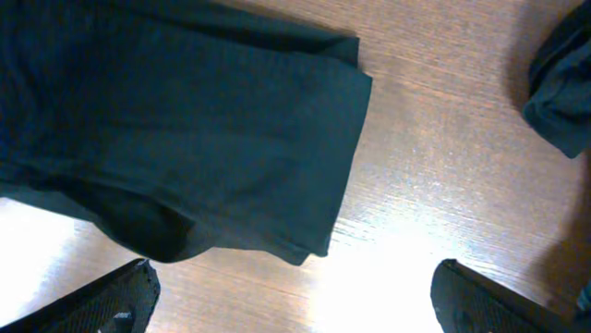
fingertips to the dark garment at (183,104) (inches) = 10.3
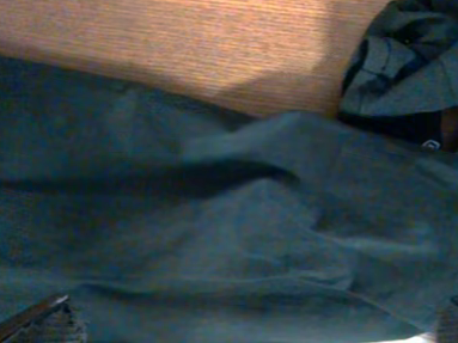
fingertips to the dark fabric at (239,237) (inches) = 8.6
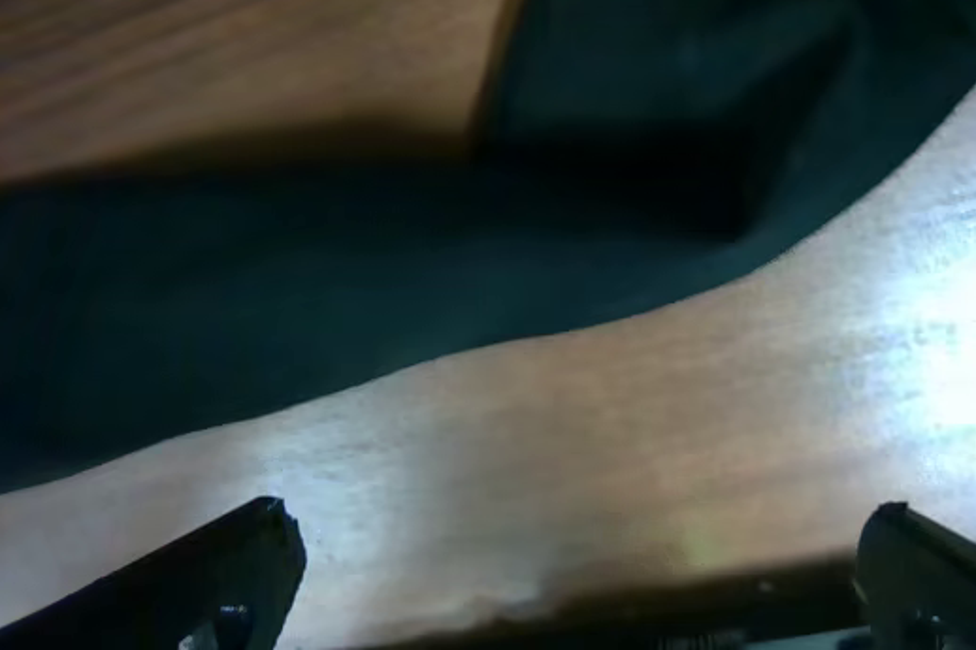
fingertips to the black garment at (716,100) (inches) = 5.6
